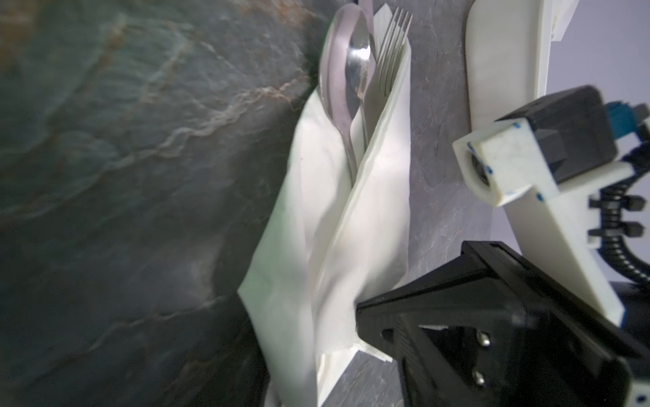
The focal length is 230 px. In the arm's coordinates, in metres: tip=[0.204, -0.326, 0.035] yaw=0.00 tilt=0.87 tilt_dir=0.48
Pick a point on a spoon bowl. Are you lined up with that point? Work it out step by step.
Spoon bowl: at (359, 59)
Where the gripper would land if it went straight down: (293, 311)
Error right in the image ~ 0.029 m
Error up in the image ~ 0.110 m
Image right, in the arm's axes = (cos(yaw), sin(yaw)) = (cos(0.00), sin(0.00)) = (1.000, 0.000)
Image up, in the arm's axes = (-sin(yaw), cos(yaw)) = (0.000, 1.000)
Move = error right * image right + error up * image up = 0.029 * (1.000, 0.000) + 0.110 * (0.000, 1.000) = (0.029, 0.110) m
New position = tip + move = (0.204, -0.326) + (0.029, 0.110) = (0.233, -0.216) m
Distance to move = sqrt(0.029**2 + 0.110**2) = 0.114 m
Lined up (within 0.02 m)? 0.114 >= 0.02, so no
